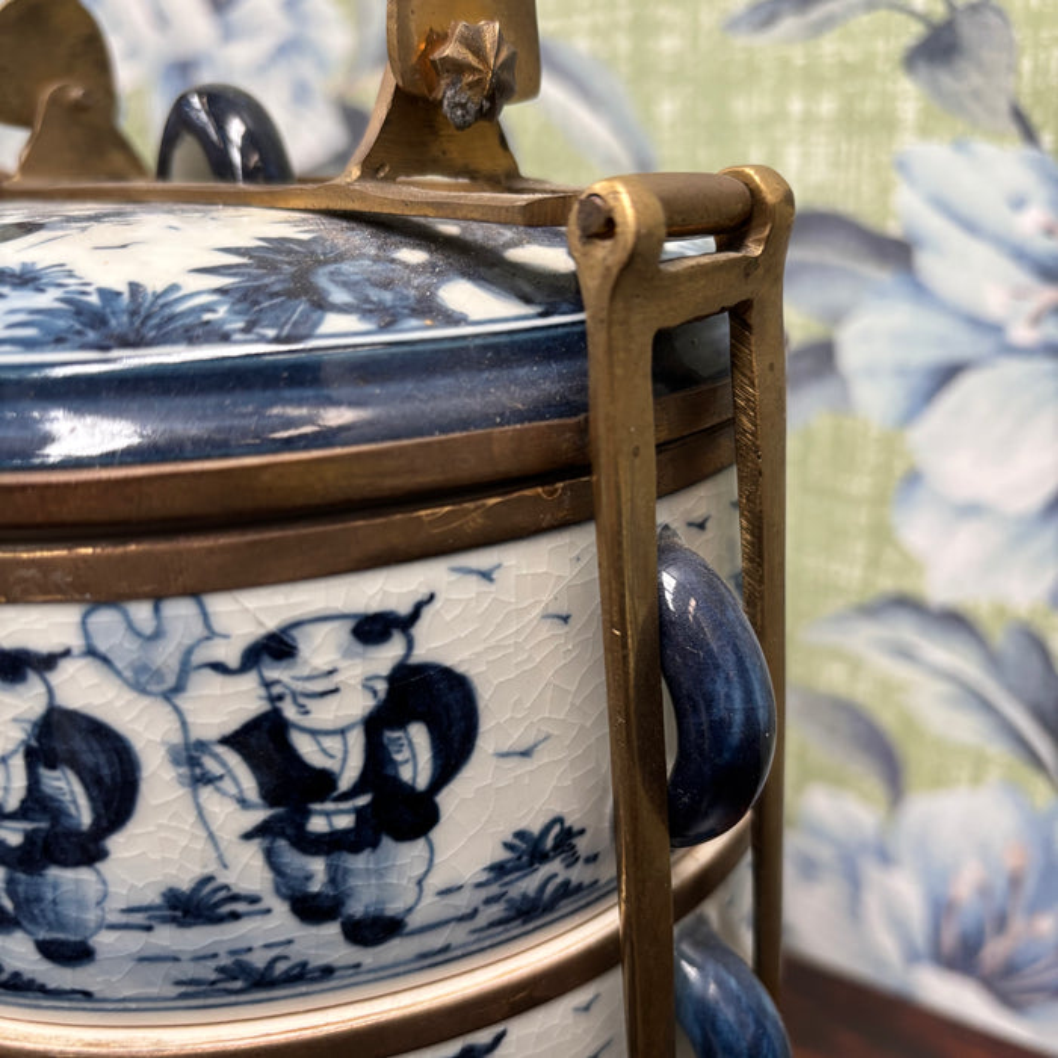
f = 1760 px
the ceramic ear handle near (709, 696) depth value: 11 inches.
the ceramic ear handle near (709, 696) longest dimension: 2 inches.
